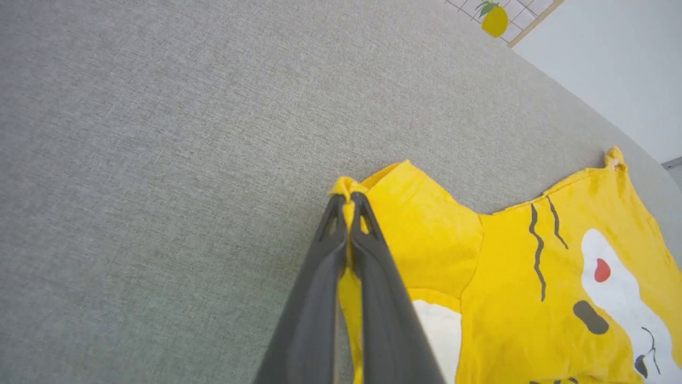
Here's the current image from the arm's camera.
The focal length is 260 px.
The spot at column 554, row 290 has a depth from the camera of 21 centimeters.
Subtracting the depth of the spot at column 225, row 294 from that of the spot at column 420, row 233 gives 3 centimeters.
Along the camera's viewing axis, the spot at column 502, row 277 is 19 centimeters out.
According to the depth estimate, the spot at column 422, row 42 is 26 centimeters from the camera.
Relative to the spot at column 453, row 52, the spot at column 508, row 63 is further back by 5 centimeters.
